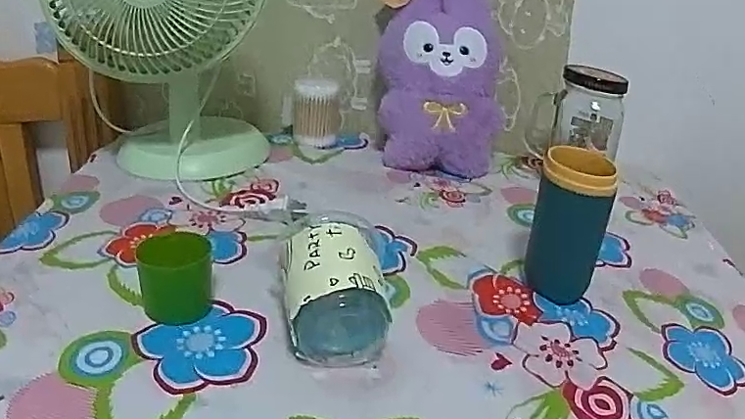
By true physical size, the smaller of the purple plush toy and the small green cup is the small green cup.
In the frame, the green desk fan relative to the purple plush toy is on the left.
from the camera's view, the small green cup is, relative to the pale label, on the left.
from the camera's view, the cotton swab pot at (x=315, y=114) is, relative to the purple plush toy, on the left.
